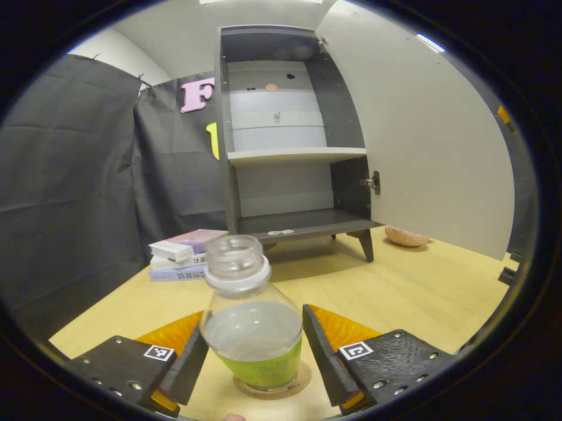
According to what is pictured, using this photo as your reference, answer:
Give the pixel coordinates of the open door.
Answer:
(438,148)

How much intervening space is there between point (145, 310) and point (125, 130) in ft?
4.028

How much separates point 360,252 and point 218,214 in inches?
29.27

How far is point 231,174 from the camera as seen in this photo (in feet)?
1.471

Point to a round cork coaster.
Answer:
[302, 374]

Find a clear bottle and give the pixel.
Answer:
(252, 327)

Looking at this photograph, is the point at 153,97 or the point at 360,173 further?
the point at 153,97

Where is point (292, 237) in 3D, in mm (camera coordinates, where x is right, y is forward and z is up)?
(27, 432, -70)

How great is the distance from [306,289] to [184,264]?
0.359 metres

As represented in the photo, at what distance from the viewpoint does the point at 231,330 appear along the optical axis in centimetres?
8.4

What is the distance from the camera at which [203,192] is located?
96.9cm

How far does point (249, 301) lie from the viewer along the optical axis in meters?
0.095

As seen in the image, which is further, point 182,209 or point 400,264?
point 182,209

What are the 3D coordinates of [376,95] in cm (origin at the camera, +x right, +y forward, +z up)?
(24.7, 32.7, 31.3)

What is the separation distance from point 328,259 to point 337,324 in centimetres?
47.5

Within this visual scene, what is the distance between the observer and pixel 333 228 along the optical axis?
1.449 ft

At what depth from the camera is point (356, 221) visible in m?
0.487

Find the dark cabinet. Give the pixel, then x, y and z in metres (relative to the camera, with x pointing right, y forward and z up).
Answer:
(289,155), at (0.022, 0.416, 0.145)

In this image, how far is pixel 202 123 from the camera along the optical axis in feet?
3.281

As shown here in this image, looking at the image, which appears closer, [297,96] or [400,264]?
[400,264]

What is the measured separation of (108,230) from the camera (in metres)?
0.639
